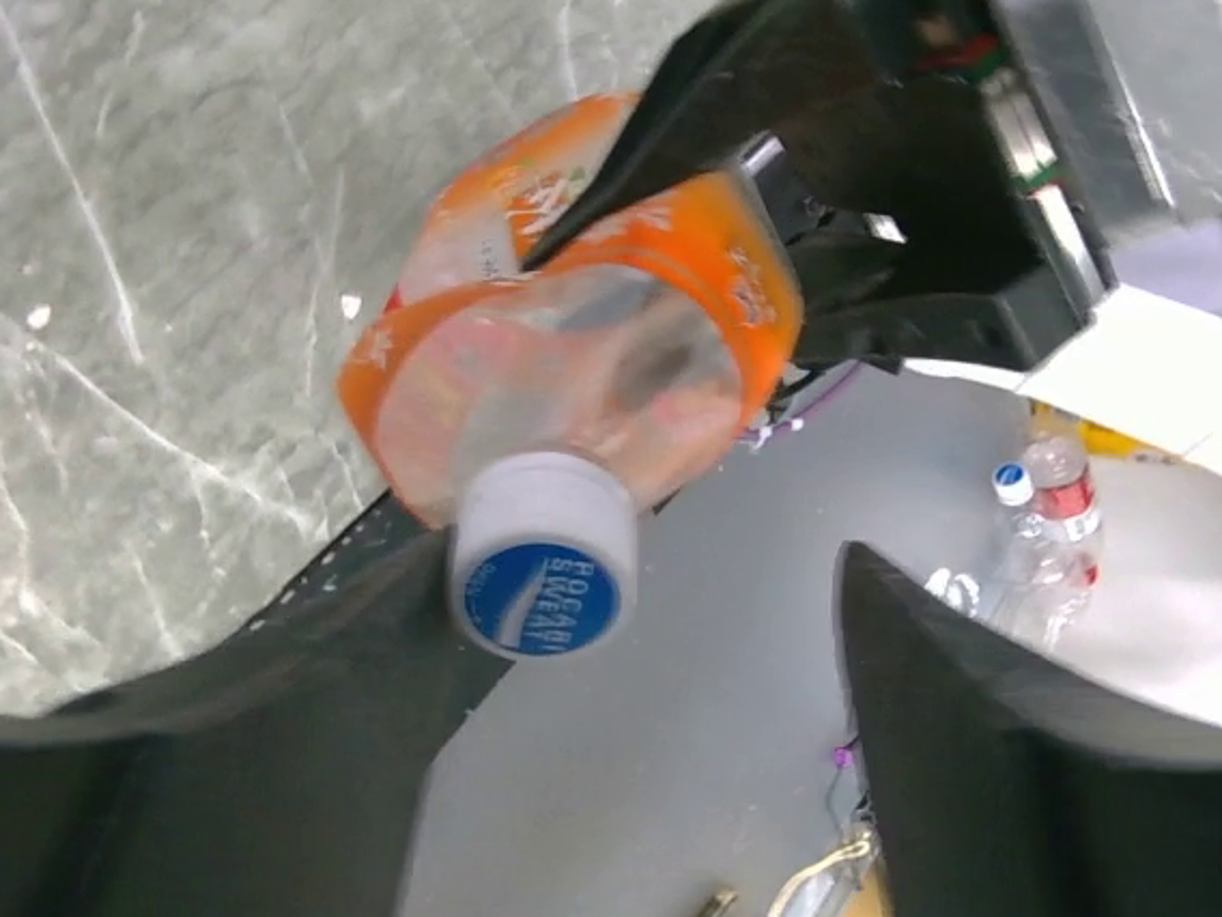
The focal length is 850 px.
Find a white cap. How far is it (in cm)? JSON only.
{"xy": [543, 562], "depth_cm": 12.7}
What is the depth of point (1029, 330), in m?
0.163
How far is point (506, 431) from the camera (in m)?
0.164
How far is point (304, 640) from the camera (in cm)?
9.3
